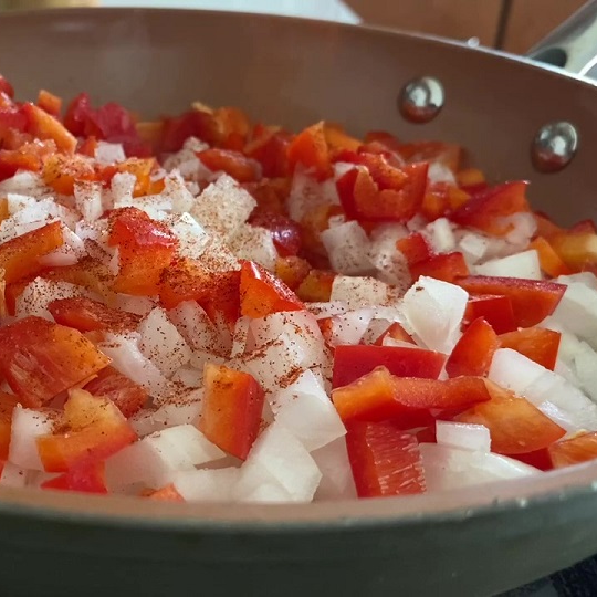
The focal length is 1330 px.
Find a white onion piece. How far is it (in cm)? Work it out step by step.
Position in the image: (159, 458)
Endpoints: (104, 474), (212, 443)
Apparent size = sqrt((212 - 104)**2 + (474 - 443)**2) = 112 px
True size ~ 2.0 cm
Depth = focal length * true size / apparent size = 1330 * 2.0 / 112 = 23.8 cm
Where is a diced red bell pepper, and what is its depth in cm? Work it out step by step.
Position in the image: (404, 396)
Endpoints: (332, 400), (486, 391)
Apparent size = sqrt((486 - 332)**2 + (400 - 391)**2) = 154 px
True size ~ 2.7 cm
Depth = focal length * true size / apparent size = 1330 * 2.7 / 154 = 23.3 cm
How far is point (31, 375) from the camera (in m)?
0.25
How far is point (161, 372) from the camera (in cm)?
26.4
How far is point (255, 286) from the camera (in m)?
0.26
